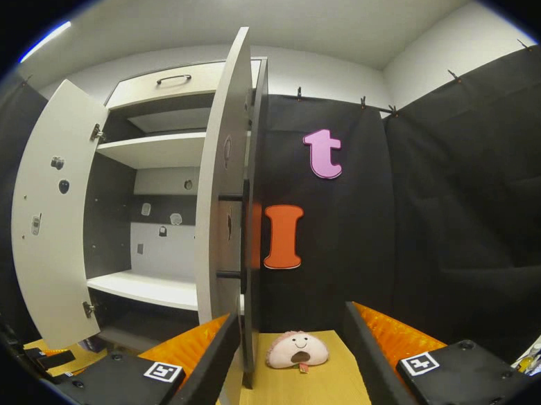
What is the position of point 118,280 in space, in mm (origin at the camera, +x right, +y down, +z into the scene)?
(-470, 256, 520)

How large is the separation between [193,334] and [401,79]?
249.8cm

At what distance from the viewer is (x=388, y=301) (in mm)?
852

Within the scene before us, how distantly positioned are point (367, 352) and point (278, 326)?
3.130 ft

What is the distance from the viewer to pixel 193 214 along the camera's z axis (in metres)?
0.747

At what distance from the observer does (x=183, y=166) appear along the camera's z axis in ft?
2.452

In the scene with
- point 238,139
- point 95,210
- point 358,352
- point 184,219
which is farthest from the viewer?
point 184,219

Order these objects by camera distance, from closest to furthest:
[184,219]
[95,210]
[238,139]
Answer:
[238,139], [95,210], [184,219]

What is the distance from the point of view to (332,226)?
3.095ft

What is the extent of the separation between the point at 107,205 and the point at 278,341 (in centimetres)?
76.9

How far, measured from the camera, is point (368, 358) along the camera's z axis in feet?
0.231

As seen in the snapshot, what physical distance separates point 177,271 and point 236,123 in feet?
2.067

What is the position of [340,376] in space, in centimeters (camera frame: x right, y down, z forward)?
(22.0, 64.0, 47.6)

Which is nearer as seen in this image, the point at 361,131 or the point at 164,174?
the point at 164,174

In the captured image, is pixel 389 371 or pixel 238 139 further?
pixel 238 139

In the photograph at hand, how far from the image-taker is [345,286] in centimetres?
88.8

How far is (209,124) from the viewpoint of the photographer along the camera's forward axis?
0.234 meters

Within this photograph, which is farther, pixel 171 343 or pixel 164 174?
pixel 164 174

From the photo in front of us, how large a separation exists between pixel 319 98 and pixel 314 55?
1417 millimetres

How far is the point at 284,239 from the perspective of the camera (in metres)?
0.929

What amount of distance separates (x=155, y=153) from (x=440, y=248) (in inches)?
43.87

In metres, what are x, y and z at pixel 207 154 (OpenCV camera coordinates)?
(-0.068, -0.059, 0.225)

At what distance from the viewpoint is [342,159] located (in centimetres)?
100.9
